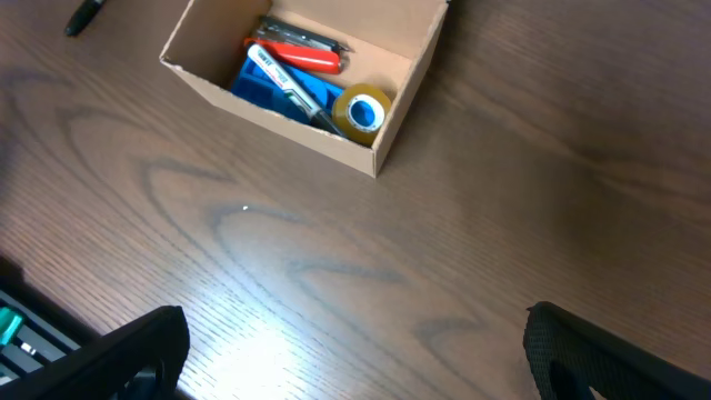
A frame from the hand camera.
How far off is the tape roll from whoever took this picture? 0.338 meters
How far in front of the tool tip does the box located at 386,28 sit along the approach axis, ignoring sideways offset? 0.308 meters
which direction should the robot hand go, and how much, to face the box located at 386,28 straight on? right by 0.030 meters, up by 0.077 meters
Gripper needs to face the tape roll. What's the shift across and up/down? right by 0.007 meters, up by 0.010 meters
